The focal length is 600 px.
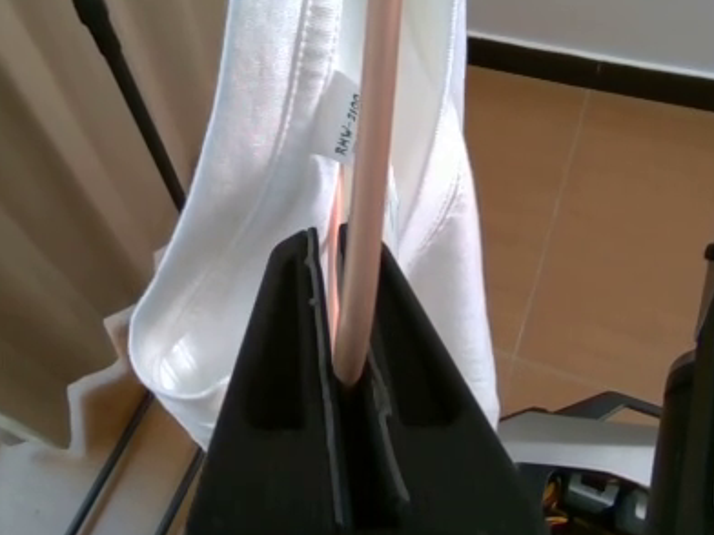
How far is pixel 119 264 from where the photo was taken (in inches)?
45.98

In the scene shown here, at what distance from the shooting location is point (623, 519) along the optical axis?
3.145 feet

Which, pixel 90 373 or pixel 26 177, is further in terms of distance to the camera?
pixel 90 373

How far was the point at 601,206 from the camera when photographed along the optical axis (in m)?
1.51

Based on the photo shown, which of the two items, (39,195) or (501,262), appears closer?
(39,195)

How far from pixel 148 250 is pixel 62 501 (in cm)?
54.3

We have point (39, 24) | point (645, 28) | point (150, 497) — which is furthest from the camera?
point (645, 28)

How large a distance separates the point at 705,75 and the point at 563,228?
56.4 centimetres

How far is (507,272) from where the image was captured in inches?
56.29

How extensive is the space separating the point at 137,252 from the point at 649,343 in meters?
1.09

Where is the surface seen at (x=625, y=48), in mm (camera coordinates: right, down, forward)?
(678, -563, 1613)

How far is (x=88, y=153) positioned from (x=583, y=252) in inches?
43.31

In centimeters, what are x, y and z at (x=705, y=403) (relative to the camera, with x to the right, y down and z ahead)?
(17.6, 7.0, 32.4)

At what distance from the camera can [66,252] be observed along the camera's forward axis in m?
1.03

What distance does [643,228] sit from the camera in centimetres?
147.1

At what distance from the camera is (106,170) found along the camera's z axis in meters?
1.02

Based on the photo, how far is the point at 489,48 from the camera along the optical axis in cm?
172.0

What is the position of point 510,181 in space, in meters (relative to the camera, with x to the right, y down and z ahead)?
(0.384, -0.221, 1.576)

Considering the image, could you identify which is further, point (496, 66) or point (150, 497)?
point (496, 66)

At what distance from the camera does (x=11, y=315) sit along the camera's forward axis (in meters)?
0.95

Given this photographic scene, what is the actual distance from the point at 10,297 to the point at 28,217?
0.464 ft

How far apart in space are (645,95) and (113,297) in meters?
1.47

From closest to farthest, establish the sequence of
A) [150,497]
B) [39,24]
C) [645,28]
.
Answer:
[39,24], [150,497], [645,28]
